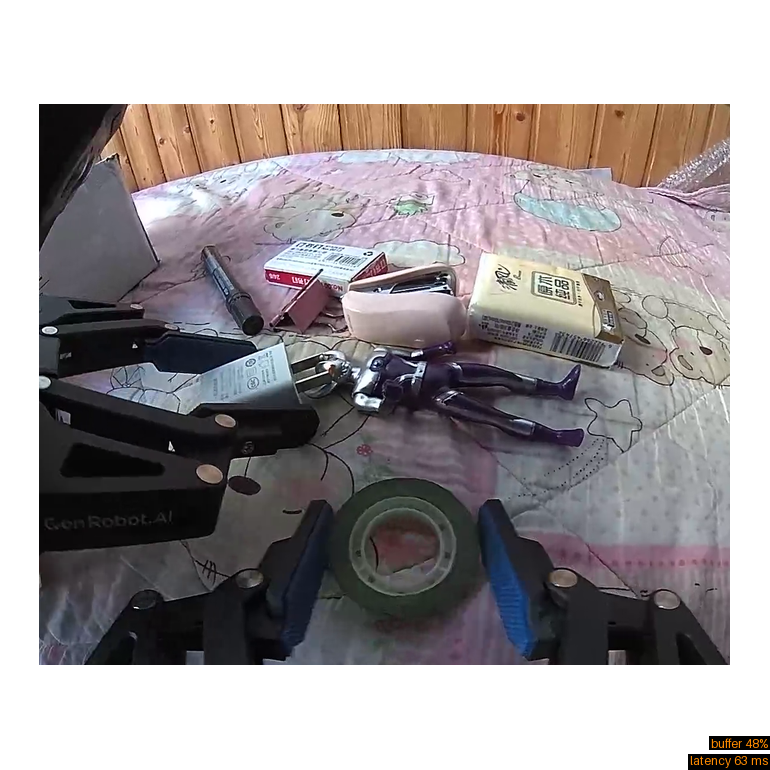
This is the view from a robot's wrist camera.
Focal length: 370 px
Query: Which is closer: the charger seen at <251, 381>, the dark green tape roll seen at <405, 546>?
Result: dark green tape roll
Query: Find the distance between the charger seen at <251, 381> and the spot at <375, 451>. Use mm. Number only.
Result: 59
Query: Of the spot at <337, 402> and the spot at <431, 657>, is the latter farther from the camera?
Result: no
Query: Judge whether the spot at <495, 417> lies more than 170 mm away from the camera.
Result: no
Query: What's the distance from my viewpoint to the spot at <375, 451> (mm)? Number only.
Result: 139
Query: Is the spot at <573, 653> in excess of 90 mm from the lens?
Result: no
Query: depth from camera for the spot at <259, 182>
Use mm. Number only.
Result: 408
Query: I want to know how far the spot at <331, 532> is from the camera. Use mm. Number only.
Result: 110
